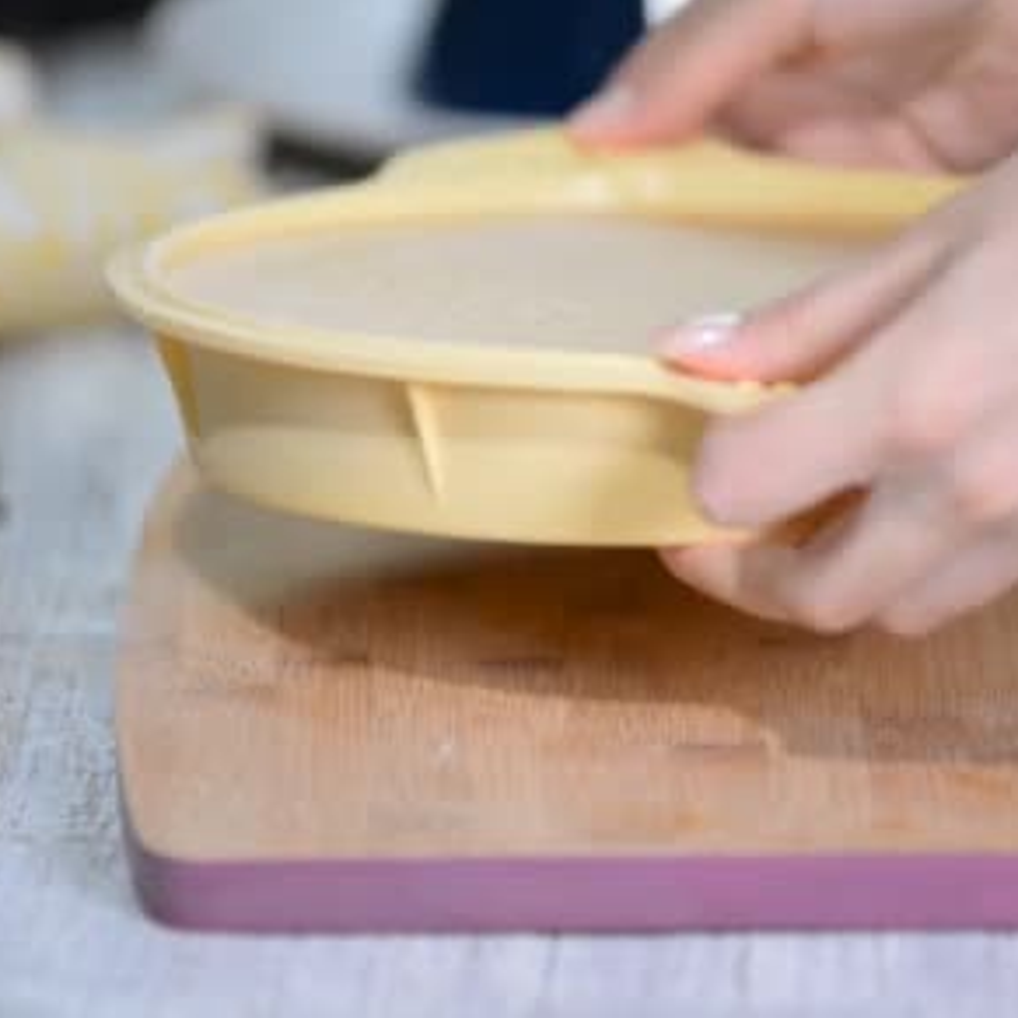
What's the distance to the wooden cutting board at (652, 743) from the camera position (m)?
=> ~0.998m
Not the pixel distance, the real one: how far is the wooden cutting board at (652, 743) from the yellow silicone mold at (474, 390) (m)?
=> ~0.084m
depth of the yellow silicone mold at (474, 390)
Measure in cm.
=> ~97.9cm
